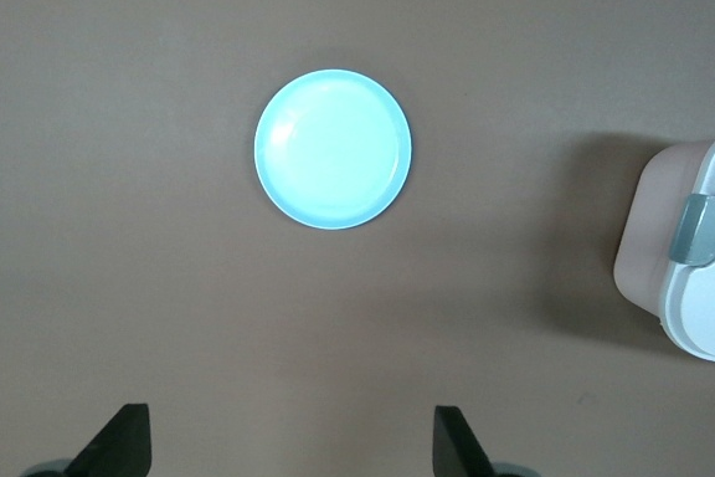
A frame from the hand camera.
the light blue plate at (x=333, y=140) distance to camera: 22.8 in
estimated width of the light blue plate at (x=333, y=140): 7.3 in
